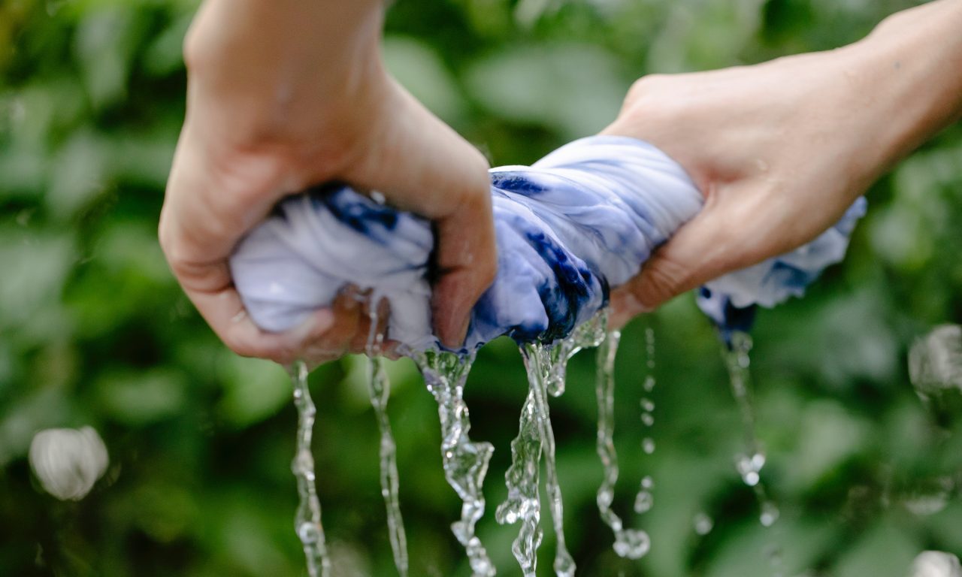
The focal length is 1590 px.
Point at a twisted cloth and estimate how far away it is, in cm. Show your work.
Position in the image: (538, 246)
Opposite edges: (230, 261), (851, 227)
Size in pixels = sqrt((851 - 230)^2 + (261 - 227)^2) = 622 px
True size ≈ 24.0 cm
Distance from the camera = focal length * true size / size in pixels = 1590 * 24.0 / 622 = 61.4 cm
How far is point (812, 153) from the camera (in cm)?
72.3
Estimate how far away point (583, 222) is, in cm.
66.1
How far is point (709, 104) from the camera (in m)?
0.75
